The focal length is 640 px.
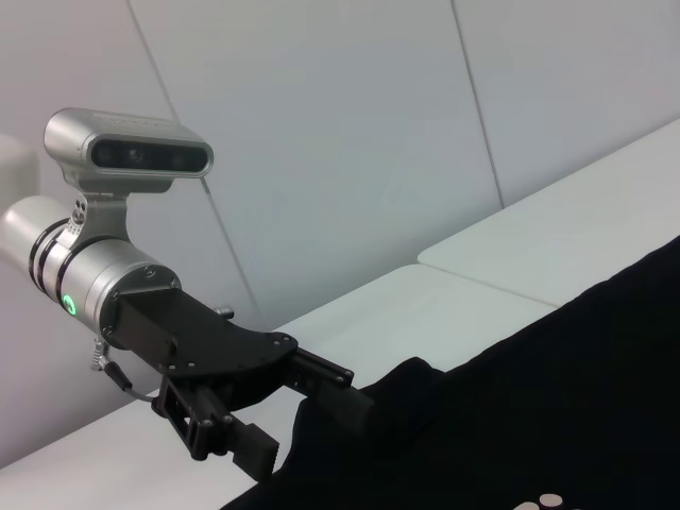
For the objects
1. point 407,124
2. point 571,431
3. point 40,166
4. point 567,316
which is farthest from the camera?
point 407,124

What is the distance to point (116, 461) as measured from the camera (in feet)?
2.071

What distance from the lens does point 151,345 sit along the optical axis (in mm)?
372

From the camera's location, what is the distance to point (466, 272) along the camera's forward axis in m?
0.778

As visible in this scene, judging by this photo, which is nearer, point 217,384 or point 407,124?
point 217,384

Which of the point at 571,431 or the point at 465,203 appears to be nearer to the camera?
the point at 571,431

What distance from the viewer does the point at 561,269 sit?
700mm

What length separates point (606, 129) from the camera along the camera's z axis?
1005mm

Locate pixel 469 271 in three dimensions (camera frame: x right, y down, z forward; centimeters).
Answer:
(14.8, 1.8, 77.9)

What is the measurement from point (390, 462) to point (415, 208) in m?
0.493

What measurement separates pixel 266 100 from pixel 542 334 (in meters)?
0.444

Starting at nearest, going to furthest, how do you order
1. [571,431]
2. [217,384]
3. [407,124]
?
[217,384], [571,431], [407,124]

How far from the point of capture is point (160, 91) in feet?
2.492

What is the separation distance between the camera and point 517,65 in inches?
36.30

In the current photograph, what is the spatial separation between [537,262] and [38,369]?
0.592 metres

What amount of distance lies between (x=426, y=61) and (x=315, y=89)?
0.163 metres

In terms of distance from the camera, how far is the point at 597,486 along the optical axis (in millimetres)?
400

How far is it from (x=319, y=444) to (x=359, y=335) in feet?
0.634

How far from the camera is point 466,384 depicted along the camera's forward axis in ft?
1.785

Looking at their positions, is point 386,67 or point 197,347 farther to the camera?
point 386,67

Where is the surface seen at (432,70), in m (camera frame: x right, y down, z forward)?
(0.117, -0.253, 0.877)

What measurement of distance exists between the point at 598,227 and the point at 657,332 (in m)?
0.262

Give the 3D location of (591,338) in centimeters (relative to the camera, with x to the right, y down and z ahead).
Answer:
(20.8, 6.9, 55.0)
